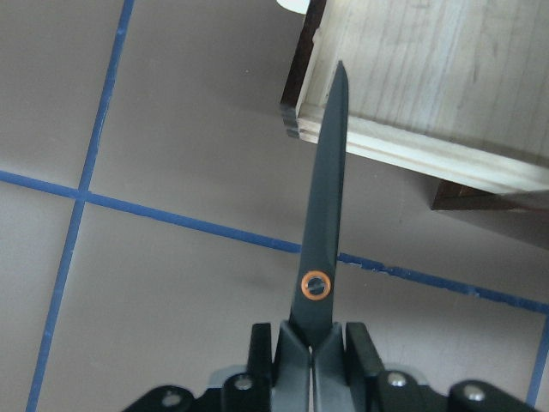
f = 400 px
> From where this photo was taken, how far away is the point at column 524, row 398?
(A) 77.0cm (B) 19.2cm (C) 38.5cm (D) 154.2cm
(C)
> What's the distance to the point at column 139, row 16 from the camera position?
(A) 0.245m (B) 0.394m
(B)
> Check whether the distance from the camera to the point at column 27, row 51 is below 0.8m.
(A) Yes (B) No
(A)
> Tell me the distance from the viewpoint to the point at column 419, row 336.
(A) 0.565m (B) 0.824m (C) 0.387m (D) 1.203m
(C)
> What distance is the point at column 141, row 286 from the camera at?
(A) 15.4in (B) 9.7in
(A)
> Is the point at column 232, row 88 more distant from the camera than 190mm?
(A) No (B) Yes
(B)
